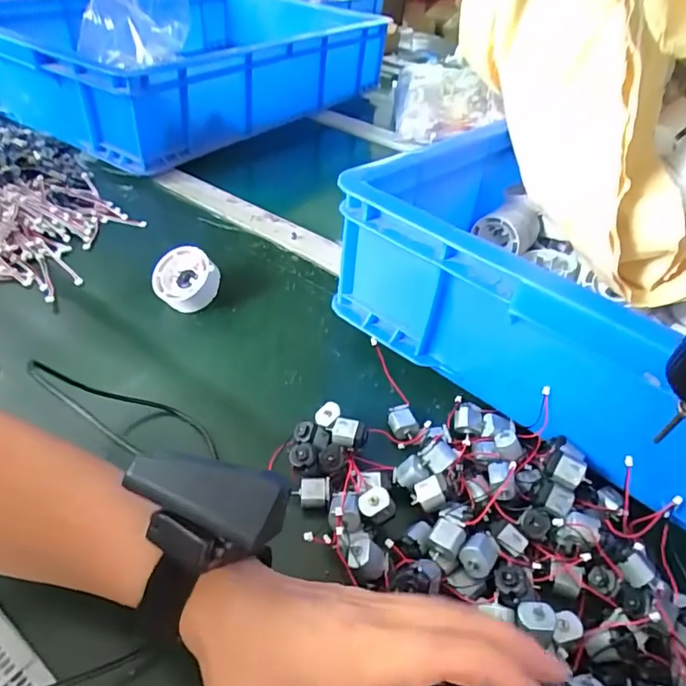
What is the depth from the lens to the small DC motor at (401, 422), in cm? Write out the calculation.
Edges: (393, 407), (410, 438)
Actual size across the line of sight ≈ 2.7 cm
Apparent size = √((410 - 393)² + (438 - 407)²) = 35 px
Focal length ≈ 510 px
Depth = focal length × actual size / apparent size = 510 × 2.7 / 35 = 39.3 cm
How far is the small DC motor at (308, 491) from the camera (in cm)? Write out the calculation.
Edges: (291, 494), (330, 494)
Actual size across the line of sight ≈ 2.6 cm
Apparent size = 330 - 291 = 39 px
Depth = focal length × actual size / apparent size = 510 × 2.6 / 39 = 34.0 cm
